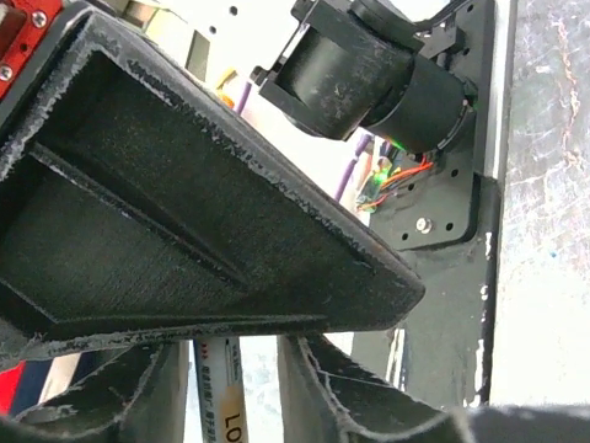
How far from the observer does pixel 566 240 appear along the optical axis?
309 millimetres

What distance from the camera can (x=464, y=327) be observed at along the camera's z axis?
341mm

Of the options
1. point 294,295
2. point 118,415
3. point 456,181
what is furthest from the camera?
point 456,181

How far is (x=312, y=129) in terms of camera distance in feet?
1.131

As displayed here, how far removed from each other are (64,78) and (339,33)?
253 mm

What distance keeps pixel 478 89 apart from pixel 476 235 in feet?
0.356

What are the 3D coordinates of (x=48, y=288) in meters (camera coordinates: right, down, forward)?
(-0.050, 0.013, 0.102)

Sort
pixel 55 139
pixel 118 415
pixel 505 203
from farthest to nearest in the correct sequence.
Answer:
pixel 505 203
pixel 55 139
pixel 118 415

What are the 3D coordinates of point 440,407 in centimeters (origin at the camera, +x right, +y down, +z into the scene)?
(8.9, 11.6, 33.3)

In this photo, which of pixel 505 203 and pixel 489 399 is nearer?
pixel 489 399

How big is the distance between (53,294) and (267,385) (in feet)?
1.360

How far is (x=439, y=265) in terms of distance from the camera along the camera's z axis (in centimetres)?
37.4

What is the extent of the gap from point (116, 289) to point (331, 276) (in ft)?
0.144

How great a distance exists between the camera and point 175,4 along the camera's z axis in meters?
0.317

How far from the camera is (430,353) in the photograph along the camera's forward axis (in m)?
0.353

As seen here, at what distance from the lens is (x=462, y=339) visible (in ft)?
1.108

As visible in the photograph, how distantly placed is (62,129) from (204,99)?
0.025m

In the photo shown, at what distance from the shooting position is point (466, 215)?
1.185ft

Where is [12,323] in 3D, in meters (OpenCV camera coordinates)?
(-0.056, 0.020, 0.098)

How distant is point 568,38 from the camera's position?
0.357m

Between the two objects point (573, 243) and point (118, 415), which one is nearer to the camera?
point (118, 415)

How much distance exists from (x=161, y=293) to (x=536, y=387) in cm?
25.3

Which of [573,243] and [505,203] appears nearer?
[573,243]
